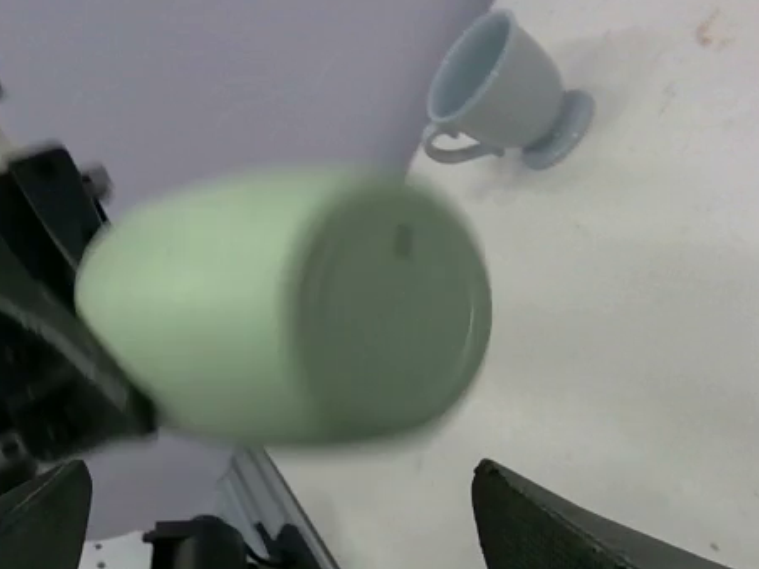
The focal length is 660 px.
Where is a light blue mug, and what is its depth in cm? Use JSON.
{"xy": [496, 94], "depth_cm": 45.1}
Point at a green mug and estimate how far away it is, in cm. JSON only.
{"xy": [287, 306], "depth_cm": 11.2}
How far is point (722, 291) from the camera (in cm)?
34.9
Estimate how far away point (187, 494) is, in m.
0.83
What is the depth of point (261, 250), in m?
0.12
